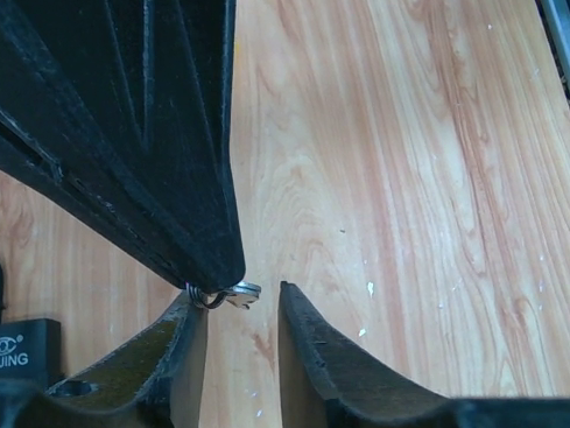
the spot at pixel column 352, row 41 range from camera ... 0.351 meters
the spot at pixel column 54, row 56 distance from viewpoint ... 0.068 meters
nearer the camera, the spot at pixel column 106, row 78 or the spot at pixel column 558, row 345 ... the spot at pixel column 106, row 78
measured depth of the spot at pixel column 442, row 12 ... 0.353 meters
